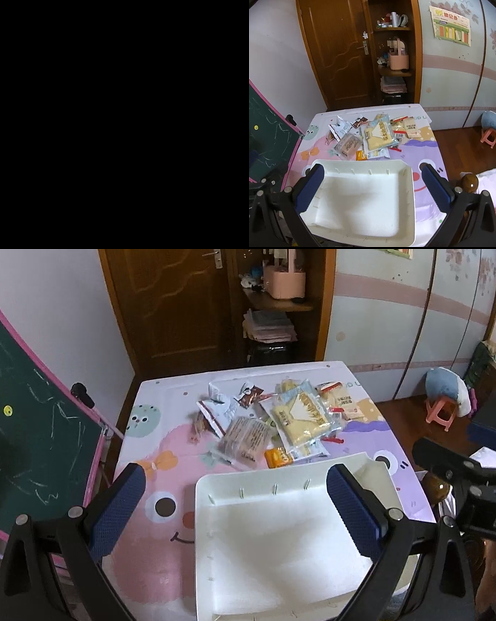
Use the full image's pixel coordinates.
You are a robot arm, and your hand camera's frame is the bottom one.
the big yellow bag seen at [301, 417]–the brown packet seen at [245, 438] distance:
0.127 m
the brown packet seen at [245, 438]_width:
0.088 m
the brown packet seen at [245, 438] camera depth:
0.431 m
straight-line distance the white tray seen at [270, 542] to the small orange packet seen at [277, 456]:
0.168 m
